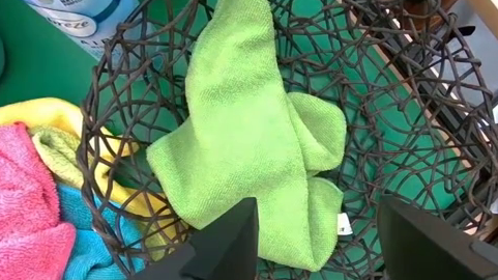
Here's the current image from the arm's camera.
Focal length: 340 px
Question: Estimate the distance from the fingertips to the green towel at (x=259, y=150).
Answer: 0.154 m

